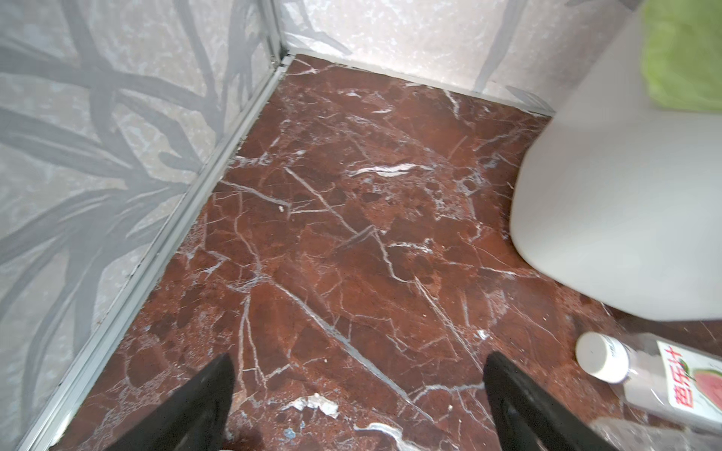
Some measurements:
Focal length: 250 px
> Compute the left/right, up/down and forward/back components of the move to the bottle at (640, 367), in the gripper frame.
right by 10.3 inches, down by 5.0 inches and forward by 3.5 inches
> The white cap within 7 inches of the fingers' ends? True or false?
false
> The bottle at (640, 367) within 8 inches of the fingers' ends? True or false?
false
